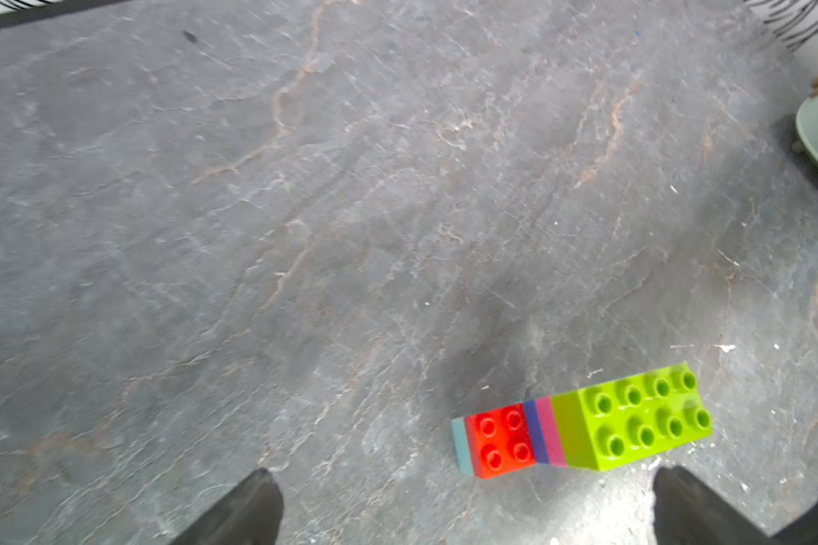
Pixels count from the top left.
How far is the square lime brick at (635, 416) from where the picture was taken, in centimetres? about 18 cm
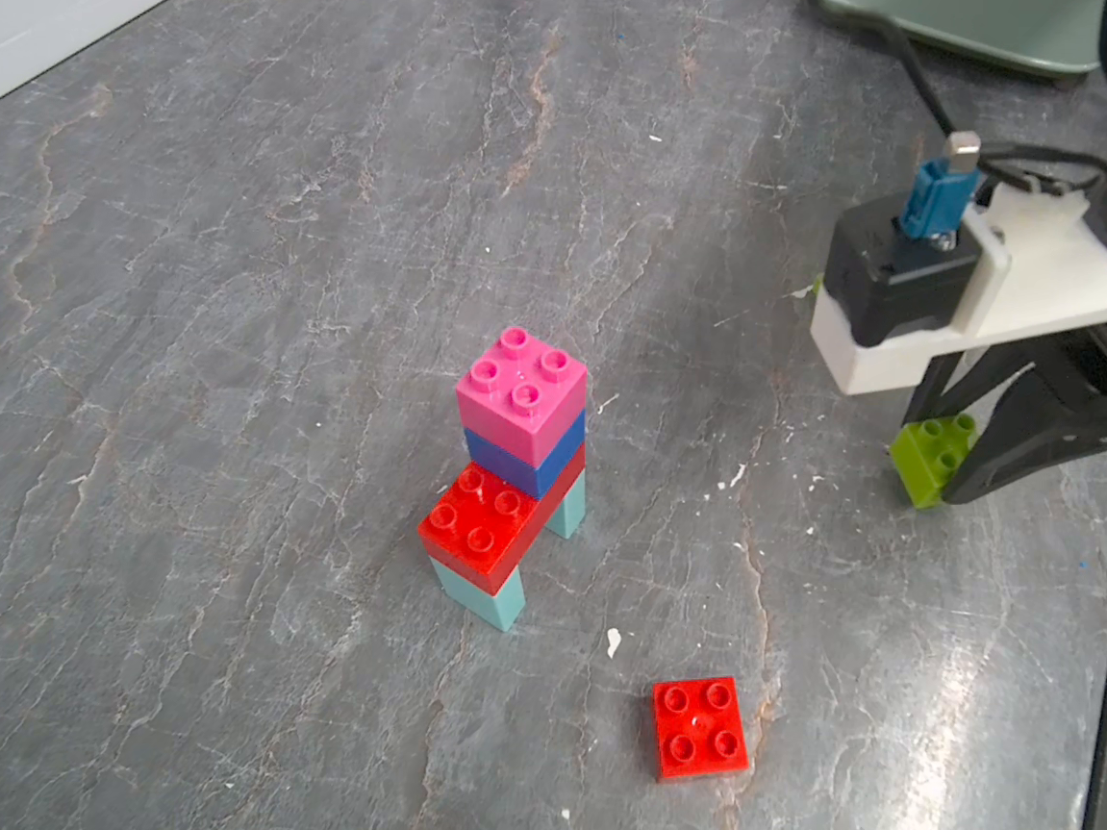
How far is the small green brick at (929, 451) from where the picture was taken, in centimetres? about 29 cm
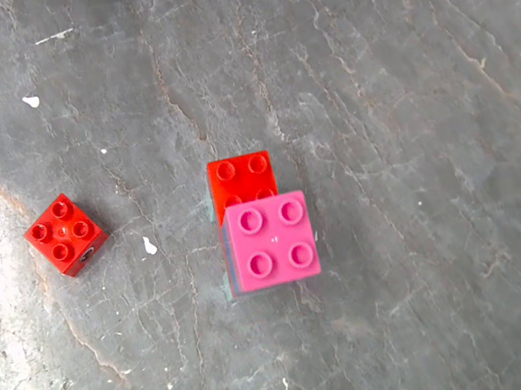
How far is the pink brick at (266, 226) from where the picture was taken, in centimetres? about 16 cm
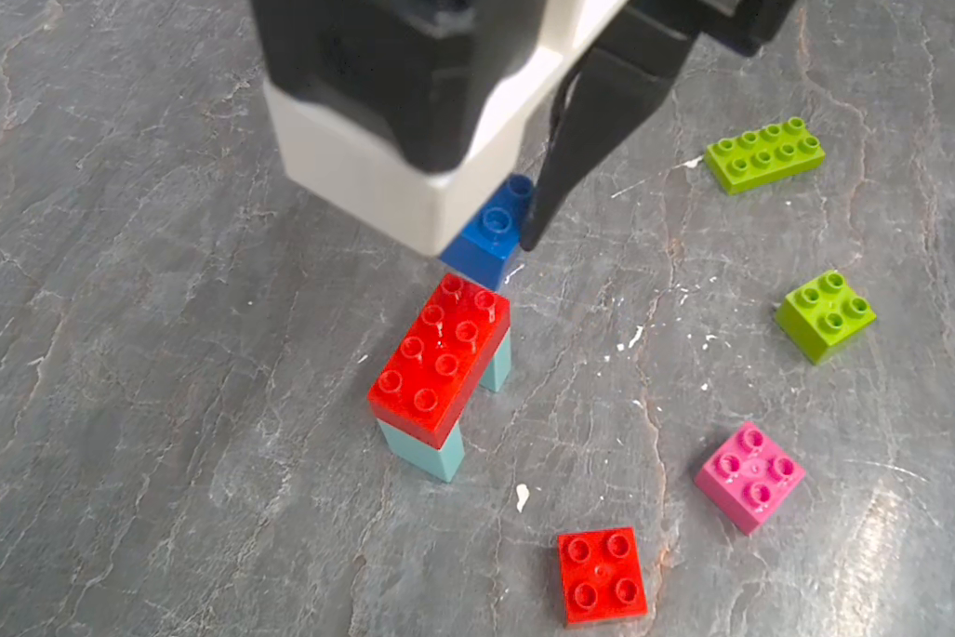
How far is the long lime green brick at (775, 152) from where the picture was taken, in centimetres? about 37 cm
